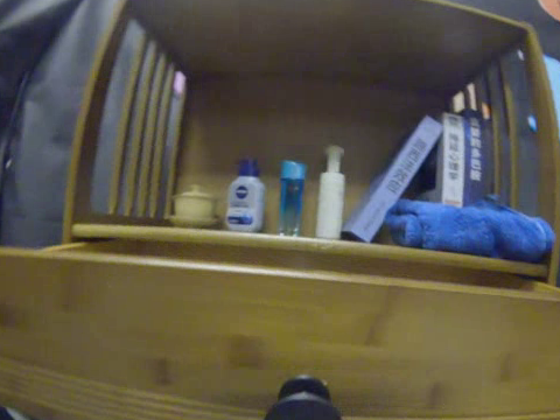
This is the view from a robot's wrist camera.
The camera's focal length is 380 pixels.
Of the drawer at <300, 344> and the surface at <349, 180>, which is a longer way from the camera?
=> It would be the surface at <349, 180>.
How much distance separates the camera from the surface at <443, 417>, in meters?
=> Looks like 0.131 m.
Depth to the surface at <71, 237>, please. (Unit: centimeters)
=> Looks like 37.3 cm.
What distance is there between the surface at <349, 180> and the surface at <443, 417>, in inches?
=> Around 23.7 in, point to point.
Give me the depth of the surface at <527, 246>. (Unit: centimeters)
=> About 33.7 cm.
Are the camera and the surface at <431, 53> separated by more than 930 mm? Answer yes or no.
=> No.
